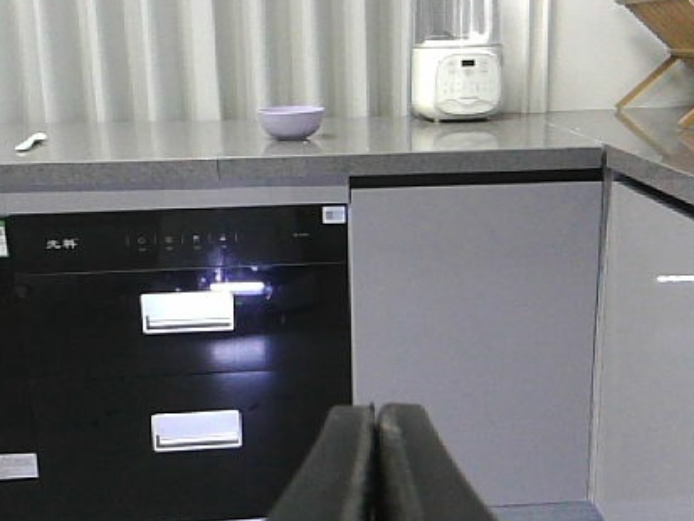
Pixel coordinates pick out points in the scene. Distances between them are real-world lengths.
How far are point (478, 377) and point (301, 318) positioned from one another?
1.162 ft

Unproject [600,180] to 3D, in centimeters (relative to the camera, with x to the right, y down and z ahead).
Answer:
(45.2, -14.2, 146.3)

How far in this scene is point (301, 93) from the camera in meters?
2.04

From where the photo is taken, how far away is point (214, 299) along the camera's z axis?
1.50 metres

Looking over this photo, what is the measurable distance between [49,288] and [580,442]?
3.397ft

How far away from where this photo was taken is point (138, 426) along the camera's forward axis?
5.147 ft

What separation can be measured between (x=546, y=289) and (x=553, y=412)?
0.832 ft

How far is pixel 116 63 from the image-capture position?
2023mm

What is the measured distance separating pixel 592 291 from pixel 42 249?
0.98m

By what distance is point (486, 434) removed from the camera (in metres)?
1.60

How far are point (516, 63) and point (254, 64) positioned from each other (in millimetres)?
632

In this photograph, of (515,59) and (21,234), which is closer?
(21,234)

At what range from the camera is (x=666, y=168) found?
120.2 cm

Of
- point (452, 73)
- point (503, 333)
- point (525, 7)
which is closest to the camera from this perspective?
point (503, 333)

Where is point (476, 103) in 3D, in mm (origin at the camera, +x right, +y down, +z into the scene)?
(287, -349, 1829)

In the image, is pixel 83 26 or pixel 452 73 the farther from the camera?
pixel 83 26

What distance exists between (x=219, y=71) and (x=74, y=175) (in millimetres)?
672

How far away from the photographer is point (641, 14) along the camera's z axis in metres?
1.89

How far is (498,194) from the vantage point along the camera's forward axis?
1.46 metres

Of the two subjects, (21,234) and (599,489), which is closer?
(21,234)

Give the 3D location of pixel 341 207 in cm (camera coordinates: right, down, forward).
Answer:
(-0.8, -9.4, 146.6)

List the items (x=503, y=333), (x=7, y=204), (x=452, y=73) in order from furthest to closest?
(x=452, y=73) > (x=503, y=333) > (x=7, y=204)

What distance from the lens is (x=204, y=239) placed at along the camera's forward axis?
1.47 metres
